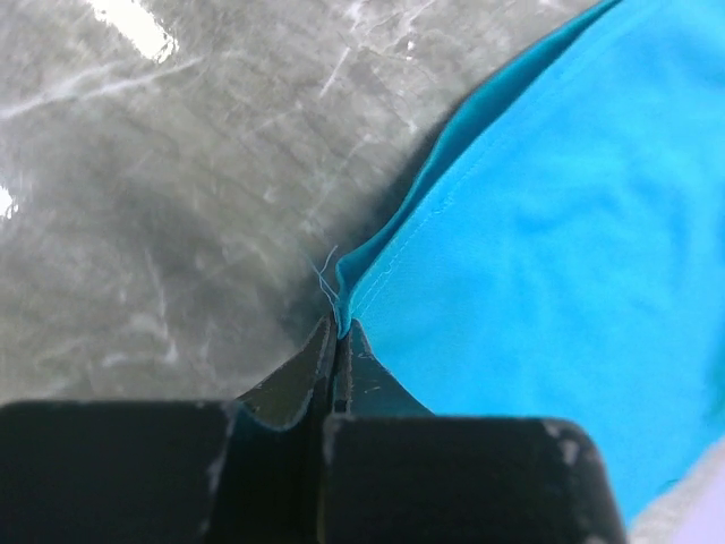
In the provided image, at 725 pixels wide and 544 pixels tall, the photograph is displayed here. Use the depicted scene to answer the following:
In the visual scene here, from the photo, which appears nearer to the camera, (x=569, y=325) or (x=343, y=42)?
(x=343, y=42)

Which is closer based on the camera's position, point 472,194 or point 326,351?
point 326,351

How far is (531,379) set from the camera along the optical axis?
24.7 centimetres

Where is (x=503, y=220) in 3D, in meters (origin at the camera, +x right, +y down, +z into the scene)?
(0.068, -0.026, 0.210)

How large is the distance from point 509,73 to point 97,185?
169 mm

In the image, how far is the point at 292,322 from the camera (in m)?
0.185

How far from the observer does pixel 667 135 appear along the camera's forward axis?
23.7cm

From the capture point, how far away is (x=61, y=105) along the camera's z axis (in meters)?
0.121

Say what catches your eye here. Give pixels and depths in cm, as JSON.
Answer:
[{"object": "hem", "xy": [391, 254], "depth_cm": 19.0}]

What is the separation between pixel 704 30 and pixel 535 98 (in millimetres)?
108

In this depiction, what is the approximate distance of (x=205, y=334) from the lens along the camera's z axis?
0.166 metres

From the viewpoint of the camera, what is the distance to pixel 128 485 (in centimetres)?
3.0

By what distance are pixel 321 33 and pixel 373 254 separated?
85 mm

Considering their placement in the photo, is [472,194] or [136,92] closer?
[136,92]

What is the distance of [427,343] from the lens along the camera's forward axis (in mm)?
212

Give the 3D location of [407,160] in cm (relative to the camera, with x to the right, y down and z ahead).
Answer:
(2.0, -4.8, 18.7)

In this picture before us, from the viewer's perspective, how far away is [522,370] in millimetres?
243

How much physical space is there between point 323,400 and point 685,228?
0.272 metres
